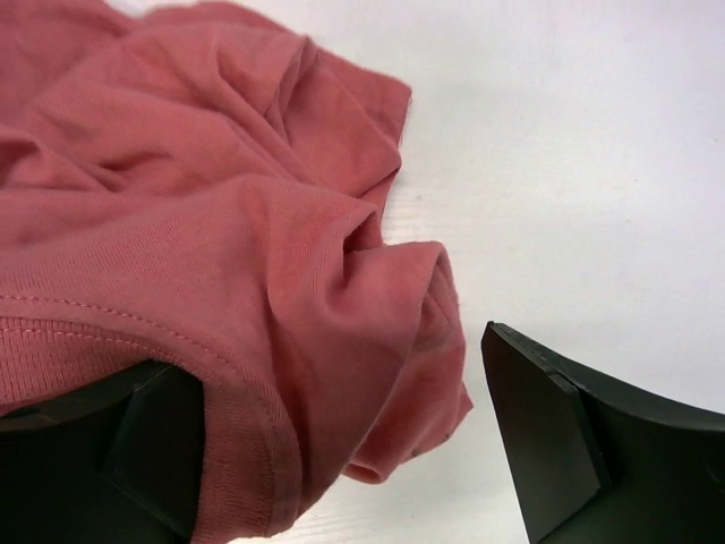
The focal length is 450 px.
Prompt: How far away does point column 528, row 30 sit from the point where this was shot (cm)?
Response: 25.8 centimetres

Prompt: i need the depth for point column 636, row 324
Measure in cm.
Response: 29.1 centimetres

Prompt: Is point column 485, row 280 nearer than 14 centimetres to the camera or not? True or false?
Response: False

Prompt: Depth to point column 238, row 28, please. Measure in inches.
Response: 7.8 inches

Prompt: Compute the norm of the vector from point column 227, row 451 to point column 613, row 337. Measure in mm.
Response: 260 millimetres

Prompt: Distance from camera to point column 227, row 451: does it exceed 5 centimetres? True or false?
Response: True

